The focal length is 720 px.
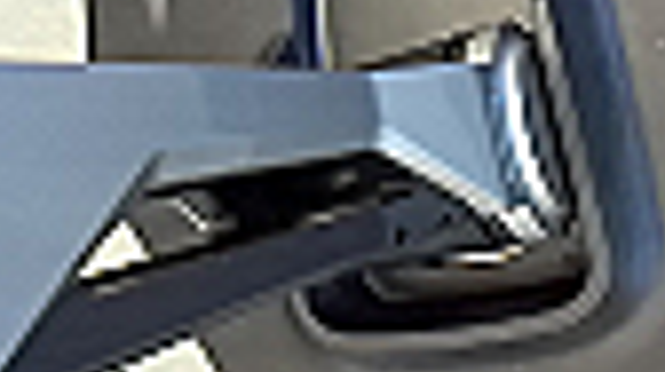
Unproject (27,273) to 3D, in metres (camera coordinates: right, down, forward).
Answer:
(-0.061, 0.017, 0.162)

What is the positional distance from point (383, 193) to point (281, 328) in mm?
253

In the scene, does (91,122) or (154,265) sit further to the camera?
(154,265)

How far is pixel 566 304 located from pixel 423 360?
0.114m

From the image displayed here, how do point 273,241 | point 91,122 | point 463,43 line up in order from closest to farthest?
point 91,122 < point 273,241 < point 463,43

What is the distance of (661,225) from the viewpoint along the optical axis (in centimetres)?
36.5

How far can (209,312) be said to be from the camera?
222 mm

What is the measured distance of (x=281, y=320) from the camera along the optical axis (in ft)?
1.742

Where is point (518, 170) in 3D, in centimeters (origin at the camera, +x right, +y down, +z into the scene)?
(8.8, -0.7, 33.1)

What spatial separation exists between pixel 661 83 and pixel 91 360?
310 millimetres

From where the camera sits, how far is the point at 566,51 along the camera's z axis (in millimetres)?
370

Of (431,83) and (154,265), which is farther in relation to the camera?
(431,83)

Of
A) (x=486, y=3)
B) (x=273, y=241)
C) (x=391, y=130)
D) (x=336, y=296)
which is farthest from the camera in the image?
(x=336, y=296)

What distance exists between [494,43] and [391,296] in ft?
0.745

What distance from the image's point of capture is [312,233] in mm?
264

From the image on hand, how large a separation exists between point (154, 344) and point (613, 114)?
0.269 metres

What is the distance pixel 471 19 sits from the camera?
1.551 ft

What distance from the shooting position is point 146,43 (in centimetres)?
62.0

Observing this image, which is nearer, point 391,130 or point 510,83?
point 391,130

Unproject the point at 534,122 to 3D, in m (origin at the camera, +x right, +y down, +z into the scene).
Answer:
(0.100, -0.031, 0.344)

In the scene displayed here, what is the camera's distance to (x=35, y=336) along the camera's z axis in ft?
0.572

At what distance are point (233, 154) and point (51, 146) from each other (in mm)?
56

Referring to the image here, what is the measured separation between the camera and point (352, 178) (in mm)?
314
